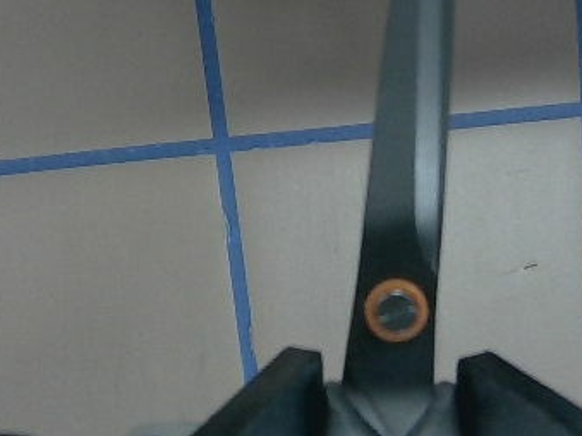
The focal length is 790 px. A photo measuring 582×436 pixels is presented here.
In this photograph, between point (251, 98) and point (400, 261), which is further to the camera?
point (251, 98)

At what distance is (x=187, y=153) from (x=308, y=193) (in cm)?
8.1

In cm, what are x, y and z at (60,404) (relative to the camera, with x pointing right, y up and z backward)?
(-15.1, -12.2, -54.4)

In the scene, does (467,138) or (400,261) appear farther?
(467,138)

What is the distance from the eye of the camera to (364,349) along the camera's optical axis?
0.139 meters

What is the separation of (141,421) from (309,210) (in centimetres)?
18.1

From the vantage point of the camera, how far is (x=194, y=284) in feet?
1.729

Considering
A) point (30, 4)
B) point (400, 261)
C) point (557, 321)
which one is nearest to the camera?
point (400, 261)

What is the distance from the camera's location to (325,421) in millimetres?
138

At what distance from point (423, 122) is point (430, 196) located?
13mm

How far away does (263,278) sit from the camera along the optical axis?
526 mm

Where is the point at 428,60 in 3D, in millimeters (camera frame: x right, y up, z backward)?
(25, 28, -141)

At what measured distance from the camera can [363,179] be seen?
0.512m

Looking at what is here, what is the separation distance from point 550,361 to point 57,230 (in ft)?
1.102

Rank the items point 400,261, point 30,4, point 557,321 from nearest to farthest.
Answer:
point 400,261 → point 30,4 → point 557,321

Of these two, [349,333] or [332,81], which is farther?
[332,81]

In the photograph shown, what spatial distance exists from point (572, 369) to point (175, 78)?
0.326 m

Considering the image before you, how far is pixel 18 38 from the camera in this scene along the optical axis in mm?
496

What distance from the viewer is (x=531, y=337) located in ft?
1.747

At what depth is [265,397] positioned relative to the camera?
0.123m

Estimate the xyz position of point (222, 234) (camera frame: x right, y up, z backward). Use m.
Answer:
(-0.044, -0.010, -0.520)

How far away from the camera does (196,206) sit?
517 mm

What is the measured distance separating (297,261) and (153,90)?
0.473ft
